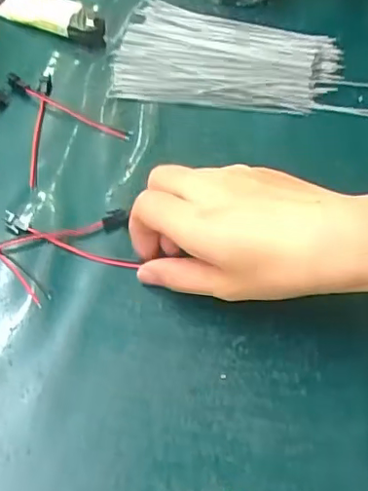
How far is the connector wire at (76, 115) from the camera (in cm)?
40.0
